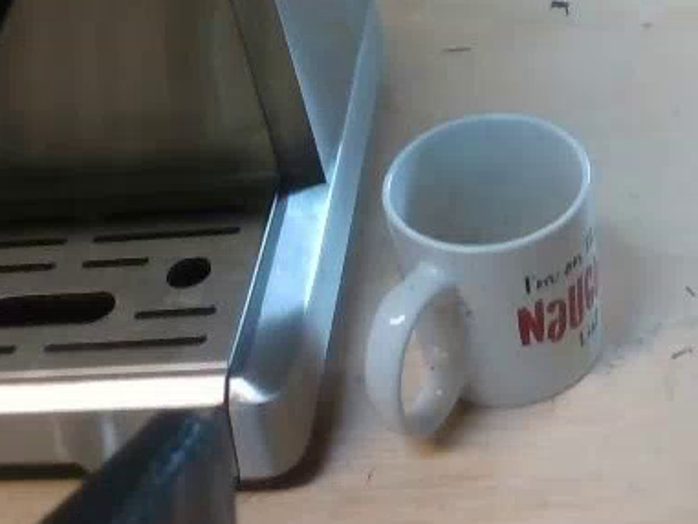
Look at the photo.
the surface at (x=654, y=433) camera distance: 44.3 centimeters.
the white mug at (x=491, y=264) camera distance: 40.5 centimeters.
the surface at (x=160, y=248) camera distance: 49.6 centimeters.
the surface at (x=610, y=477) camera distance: 43.3 centimeters.
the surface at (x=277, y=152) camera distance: 50.5 centimeters.
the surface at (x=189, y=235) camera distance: 49.9 centimeters.
